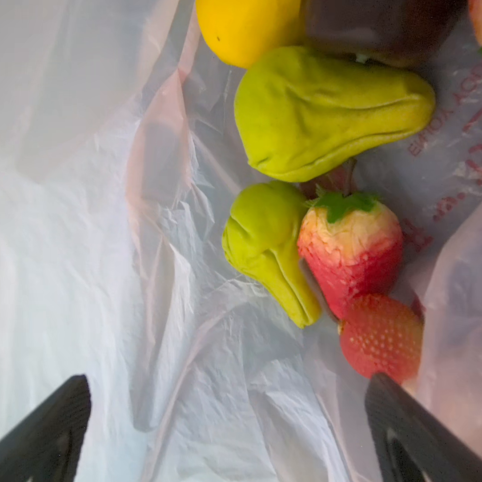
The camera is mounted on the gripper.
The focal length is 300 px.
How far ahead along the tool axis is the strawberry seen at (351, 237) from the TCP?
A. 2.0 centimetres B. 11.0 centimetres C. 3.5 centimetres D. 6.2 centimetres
D
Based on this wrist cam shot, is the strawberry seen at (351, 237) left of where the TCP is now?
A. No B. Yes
A
